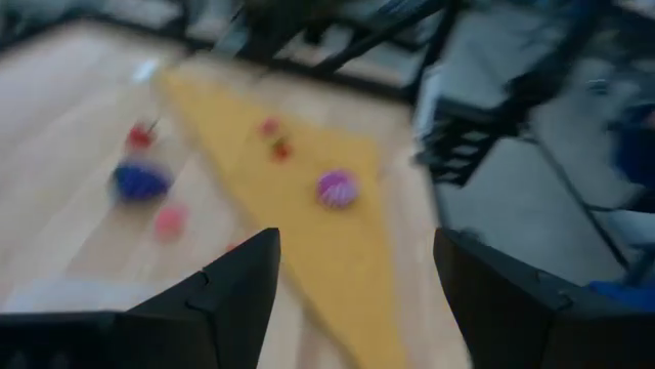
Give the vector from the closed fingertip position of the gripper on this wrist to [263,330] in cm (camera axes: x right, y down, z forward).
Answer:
(-2.8, 2.0, -2.1)

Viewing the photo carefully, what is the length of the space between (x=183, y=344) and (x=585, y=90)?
5.029 metres

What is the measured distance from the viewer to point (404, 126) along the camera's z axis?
689 mm

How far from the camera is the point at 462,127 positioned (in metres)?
0.773

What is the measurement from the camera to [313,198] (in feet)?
1.517

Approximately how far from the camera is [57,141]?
1.409 feet

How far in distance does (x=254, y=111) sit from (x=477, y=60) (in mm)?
3729

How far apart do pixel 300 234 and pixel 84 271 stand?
22.4 cm

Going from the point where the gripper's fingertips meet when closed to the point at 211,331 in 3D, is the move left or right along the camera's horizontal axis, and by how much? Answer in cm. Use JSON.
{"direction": "left", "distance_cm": 3.1}

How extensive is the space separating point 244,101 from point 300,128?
119 millimetres

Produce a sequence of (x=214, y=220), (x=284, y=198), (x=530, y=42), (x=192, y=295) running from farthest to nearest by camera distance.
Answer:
1. (x=530, y=42)
2. (x=284, y=198)
3. (x=214, y=220)
4. (x=192, y=295)

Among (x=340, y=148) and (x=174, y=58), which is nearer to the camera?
(x=340, y=148)

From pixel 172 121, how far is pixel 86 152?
0.127 metres

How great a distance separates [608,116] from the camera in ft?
11.553

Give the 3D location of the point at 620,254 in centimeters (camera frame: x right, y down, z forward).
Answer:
(169.0, 39.3, 190.4)

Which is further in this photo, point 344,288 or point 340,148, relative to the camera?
point 340,148

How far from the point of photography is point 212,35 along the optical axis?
28.98 inches

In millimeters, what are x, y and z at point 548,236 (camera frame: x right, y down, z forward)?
(1246, 281, 1875)

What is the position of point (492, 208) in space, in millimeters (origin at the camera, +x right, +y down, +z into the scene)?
(953, 126, 1930)

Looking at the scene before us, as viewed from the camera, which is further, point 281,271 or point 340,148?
point 340,148

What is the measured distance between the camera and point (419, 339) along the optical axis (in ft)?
1.157

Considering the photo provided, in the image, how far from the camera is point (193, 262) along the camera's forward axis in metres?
0.354

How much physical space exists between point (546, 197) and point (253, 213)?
7.628ft

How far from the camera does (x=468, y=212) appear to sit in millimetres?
1846

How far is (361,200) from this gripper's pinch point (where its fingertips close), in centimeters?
37.3

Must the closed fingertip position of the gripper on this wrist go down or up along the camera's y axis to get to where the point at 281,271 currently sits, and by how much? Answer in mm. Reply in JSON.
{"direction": "down", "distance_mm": 75}

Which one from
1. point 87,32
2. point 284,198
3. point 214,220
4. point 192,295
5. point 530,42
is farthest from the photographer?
point 530,42
